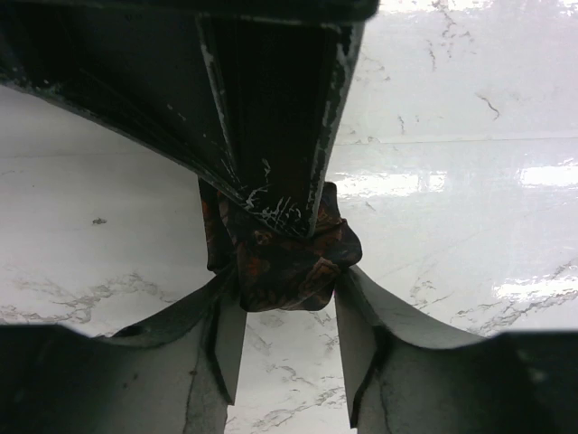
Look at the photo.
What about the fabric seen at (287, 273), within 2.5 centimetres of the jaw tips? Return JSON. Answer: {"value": false}
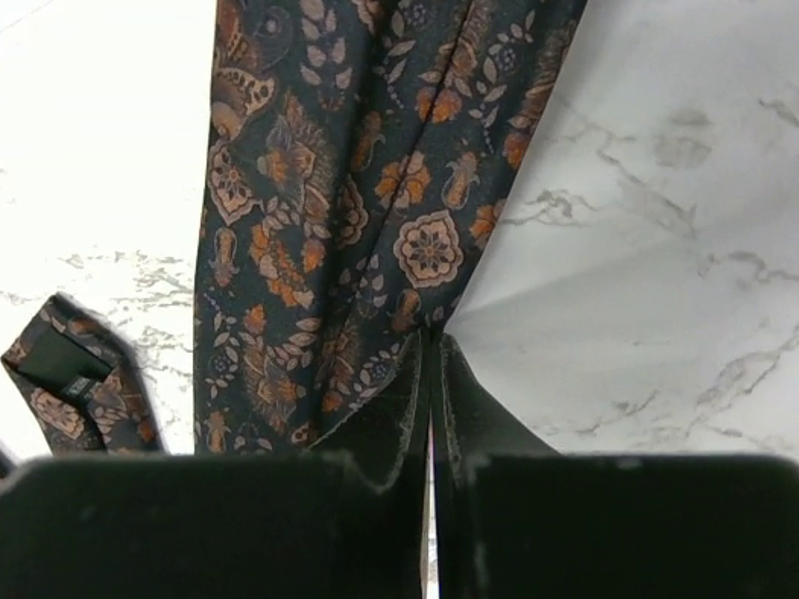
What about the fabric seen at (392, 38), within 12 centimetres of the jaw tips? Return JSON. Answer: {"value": true}
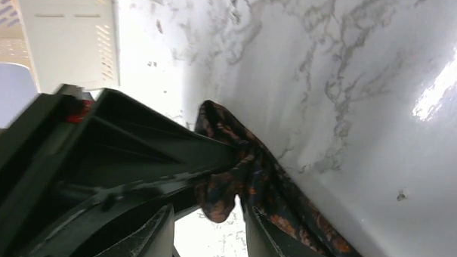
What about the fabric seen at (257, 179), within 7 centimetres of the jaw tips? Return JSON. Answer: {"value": true}
